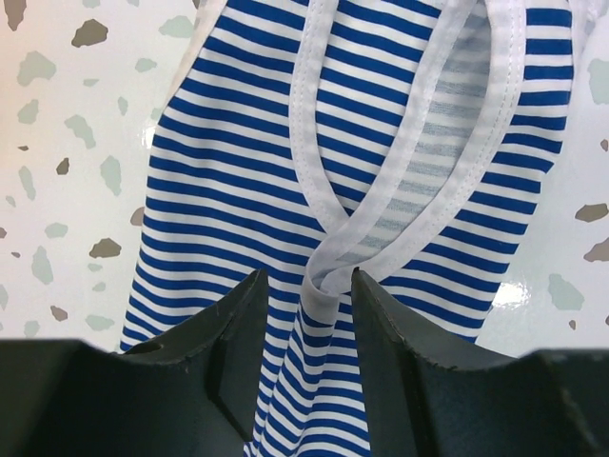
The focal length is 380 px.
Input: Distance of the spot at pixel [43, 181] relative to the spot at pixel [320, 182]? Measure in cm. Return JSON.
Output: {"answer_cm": 14.8}
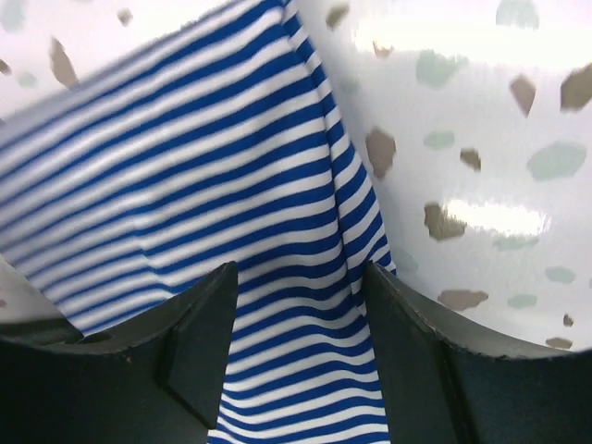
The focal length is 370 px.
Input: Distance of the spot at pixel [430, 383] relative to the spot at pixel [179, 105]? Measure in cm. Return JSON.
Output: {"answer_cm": 14.2}
